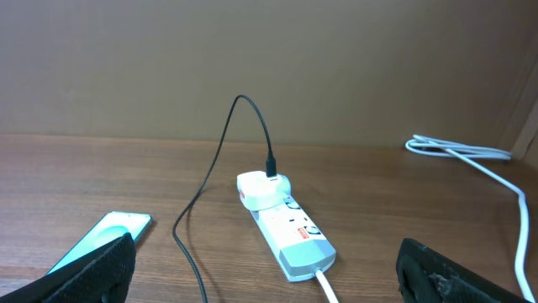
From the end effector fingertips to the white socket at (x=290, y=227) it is 25.9 cm.
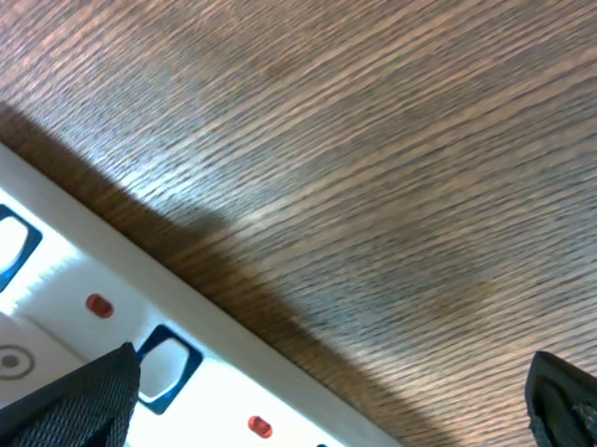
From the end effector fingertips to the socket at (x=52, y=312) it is 7.6 cm.
